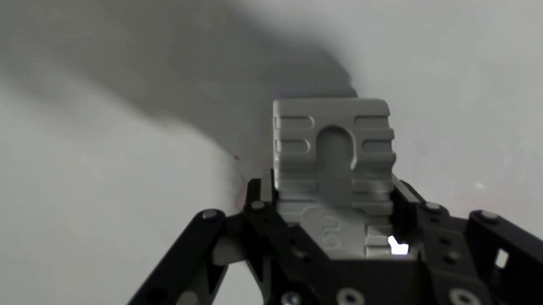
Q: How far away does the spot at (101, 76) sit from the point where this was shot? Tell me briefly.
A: Roughly 18.2 cm.
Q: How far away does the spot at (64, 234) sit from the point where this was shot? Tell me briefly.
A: Roughly 21.6 cm.
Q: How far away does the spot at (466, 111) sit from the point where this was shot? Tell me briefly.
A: Roughly 19.0 cm.
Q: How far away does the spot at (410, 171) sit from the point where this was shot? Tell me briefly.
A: Roughly 20.1 cm.
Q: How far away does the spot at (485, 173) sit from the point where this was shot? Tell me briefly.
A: Roughly 20.3 cm.
